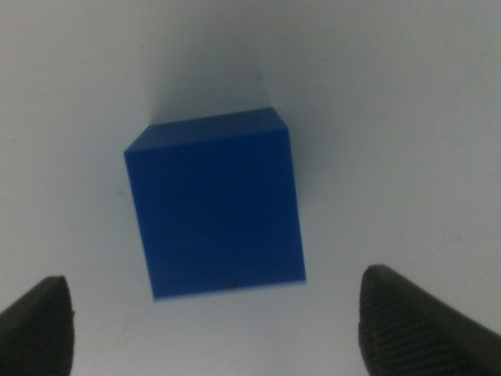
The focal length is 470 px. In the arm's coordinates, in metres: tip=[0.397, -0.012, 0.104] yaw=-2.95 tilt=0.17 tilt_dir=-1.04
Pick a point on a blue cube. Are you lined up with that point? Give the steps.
Blue cube: pixel (215, 204)
Going straight down, the gripper lands at: (226, 258)
Error right in the picture ≈ -0.003 m
Error up in the picture ≈ 0.018 m
Picture right, in the arm's axes = (cos(yaw), sin(yaw)) = (cos(-2.95), sin(-2.95)) = (-0.982, -0.190)
Picture up, in the arm's axes = (-sin(yaw), cos(yaw)) = (0.190, -0.982)
Move = error right × picture right + error up × picture up = -0.003 × (-0.982, -0.190) + 0.018 × (0.190, -0.982) = (0.006, -0.017) m
Goal = tip + move = (0.397, -0.012) + (0.006, -0.017) = (0.403, -0.029) m
Distance to move = √(0.006² + (-0.017)²) = 0.018 m
Lined up (within 0.02 m)? 0.018 < 0.02, so yes
